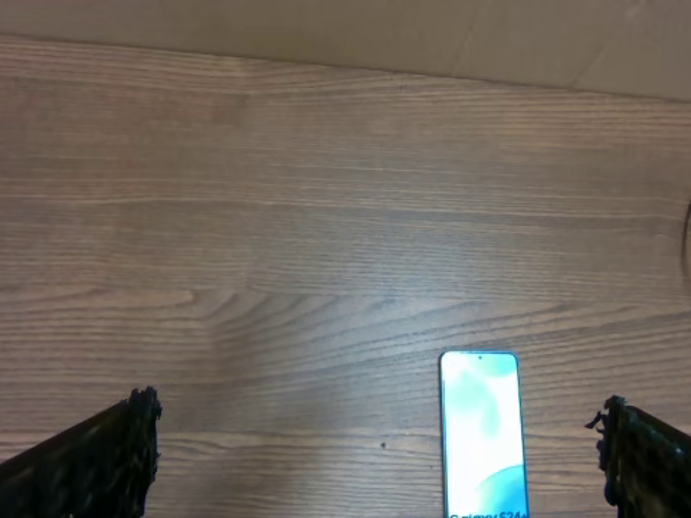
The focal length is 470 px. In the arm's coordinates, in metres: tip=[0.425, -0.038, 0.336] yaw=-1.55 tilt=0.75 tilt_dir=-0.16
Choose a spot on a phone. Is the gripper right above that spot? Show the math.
Phone: at (480, 383)
Spot straight below the gripper: (319, 401)
Error right in the picture ~ 0.146 m
Error up in the picture ~ 0.016 m
Picture right, in the arm's axes = (cos(yaw), sin(yaw)) = (cos(-1.55), sin(-1.55)) = (0.021, -1.000)
Picture up, in the arm's axes = (-sin(yaw), cos(yaw)) = (1.000, 0.021)
Move = error right * picture right + error up * picture up = 0.146 * (0.021, -1.000) + 0.016 * (1.000, 0.021) = (0.019, -0.146) m
Goal = tip + move = (0.425, -0.038) + (0.019, -0.146) = (0.444, -0.184) m
Length of the move = sqrt(0.019**2 + (-0.146)**2) = 0.147 m
Lined up (within 0.02 m)? 0.147 >= 0.02, so no
